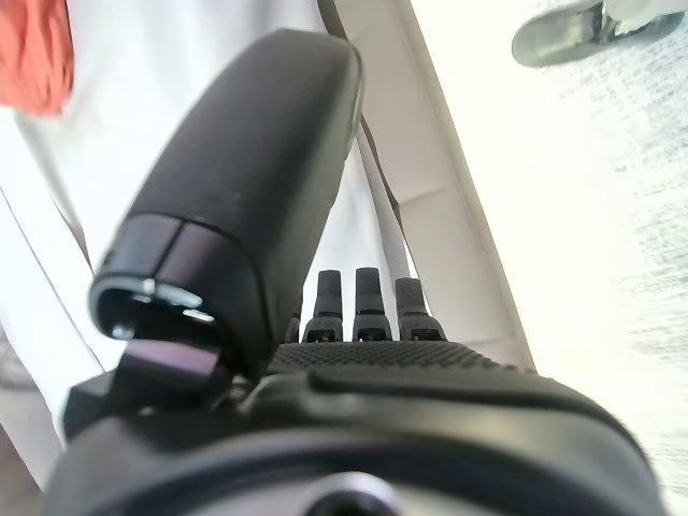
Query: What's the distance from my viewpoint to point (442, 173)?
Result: 18 inches
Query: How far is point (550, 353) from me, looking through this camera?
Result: 26 inches
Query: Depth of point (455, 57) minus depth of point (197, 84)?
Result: 9 inches
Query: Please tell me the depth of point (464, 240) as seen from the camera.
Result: 18 inches
